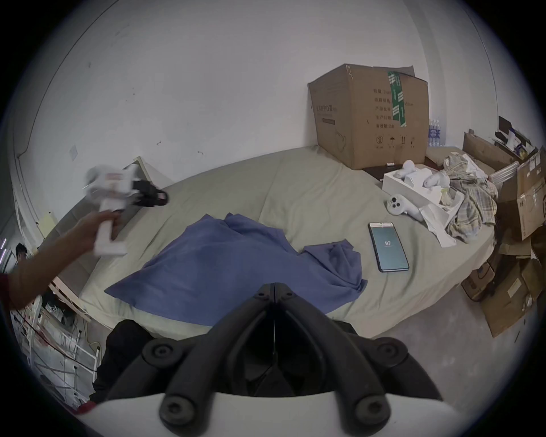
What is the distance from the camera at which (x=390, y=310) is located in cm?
21.4

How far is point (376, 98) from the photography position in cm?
47.4

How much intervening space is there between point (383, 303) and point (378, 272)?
0.071 metres

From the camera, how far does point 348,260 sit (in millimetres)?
309

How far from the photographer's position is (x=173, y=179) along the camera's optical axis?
1.236 metres

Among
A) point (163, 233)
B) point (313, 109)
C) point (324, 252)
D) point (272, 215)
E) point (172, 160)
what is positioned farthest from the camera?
point (172, 160)

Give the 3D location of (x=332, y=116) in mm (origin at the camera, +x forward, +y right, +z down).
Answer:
(734, 326, -561)

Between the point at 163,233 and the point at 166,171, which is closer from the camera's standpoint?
the point at 163,233

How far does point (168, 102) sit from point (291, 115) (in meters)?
0.966

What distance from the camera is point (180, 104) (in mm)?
887

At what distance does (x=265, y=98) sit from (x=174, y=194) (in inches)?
36.41

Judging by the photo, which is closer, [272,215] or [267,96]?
[272,215]

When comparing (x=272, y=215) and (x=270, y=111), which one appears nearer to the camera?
(x=272, y=215)

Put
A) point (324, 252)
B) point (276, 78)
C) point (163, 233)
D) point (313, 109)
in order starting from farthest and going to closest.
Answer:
point (313, 109) → point (276, 78) → point (163, 233) → point (324, 252)

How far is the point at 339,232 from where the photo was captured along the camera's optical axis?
40.1 centimetres

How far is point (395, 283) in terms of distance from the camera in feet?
0.817

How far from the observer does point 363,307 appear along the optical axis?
0.239m

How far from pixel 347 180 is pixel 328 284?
0.484 metres

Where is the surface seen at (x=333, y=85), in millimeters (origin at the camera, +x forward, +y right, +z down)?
(573, 295, -648)

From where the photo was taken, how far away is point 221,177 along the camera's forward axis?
960 mm

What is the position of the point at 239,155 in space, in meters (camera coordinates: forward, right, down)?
(1.187, -0.260, -0.498)

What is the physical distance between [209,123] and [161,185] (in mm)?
730

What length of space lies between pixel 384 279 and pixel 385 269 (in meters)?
0.025
